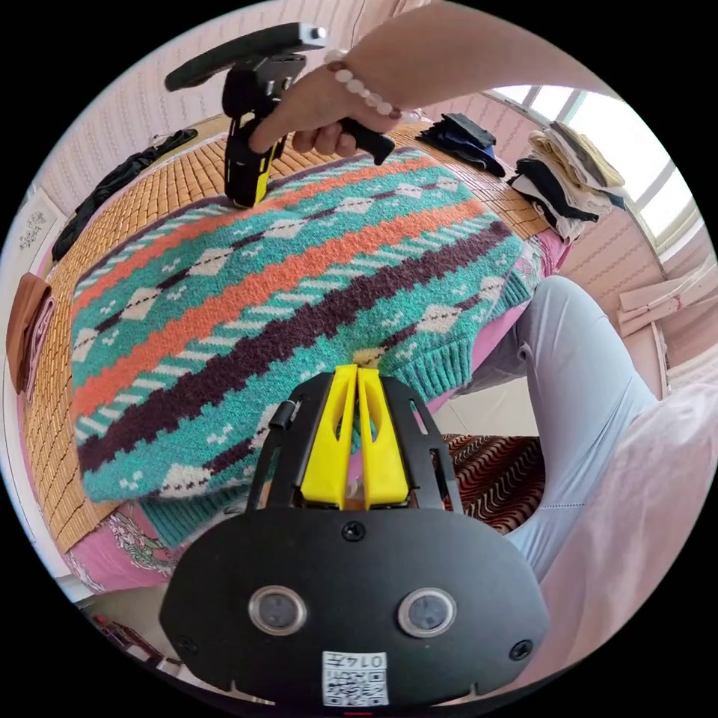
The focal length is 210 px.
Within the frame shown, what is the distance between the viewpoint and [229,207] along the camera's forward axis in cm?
15.5

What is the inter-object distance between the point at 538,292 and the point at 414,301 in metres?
0.31

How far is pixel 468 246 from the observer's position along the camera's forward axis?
0.628 feet

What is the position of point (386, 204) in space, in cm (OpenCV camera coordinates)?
(2.6, -17.0, 18.1)

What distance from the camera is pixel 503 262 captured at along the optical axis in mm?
197

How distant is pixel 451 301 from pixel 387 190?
150 mm

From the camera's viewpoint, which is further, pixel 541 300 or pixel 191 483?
pixel 541 300

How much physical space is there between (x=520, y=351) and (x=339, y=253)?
1.078ft

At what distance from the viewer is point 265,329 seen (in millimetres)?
135

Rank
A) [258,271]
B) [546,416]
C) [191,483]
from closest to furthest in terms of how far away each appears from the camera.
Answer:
[191,483] < [258,271] < [546,416]

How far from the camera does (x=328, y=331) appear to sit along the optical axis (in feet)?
0.48

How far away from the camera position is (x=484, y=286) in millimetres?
186

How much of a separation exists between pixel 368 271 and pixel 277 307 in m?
0.08

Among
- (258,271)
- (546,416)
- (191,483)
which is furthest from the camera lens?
(546,416)

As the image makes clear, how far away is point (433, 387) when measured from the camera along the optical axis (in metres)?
0.16

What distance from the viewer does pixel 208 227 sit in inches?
5.49

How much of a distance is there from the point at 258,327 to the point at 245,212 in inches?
5.38

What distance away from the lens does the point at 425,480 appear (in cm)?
6.4

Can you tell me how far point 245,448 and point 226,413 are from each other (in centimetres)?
2.6

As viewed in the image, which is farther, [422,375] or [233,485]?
[422,375]

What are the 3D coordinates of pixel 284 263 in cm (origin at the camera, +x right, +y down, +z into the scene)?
(-6.1, -8.2, 14.9)

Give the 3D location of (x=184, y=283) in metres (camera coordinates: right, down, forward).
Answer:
(-0.143, -0.067, 0.125)

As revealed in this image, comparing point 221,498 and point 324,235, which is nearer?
point 221,498
